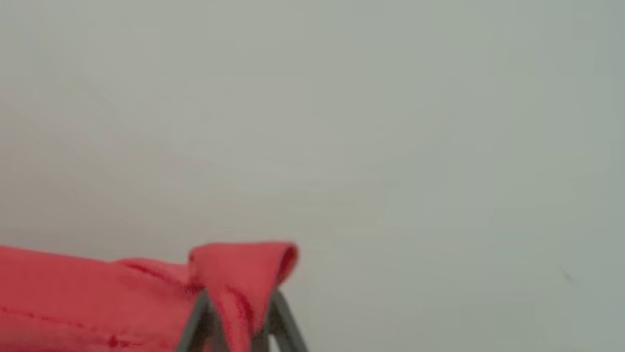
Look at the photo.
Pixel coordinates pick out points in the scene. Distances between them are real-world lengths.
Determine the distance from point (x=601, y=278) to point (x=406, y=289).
3.7 inches
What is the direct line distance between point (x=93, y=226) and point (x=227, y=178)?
3.1 inches
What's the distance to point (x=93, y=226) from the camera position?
11.2 inches
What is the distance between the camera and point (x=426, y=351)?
12.7 inches
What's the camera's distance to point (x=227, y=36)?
9.5 inches
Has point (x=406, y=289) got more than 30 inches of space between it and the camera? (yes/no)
no
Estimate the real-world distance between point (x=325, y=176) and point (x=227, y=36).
3.0 inches
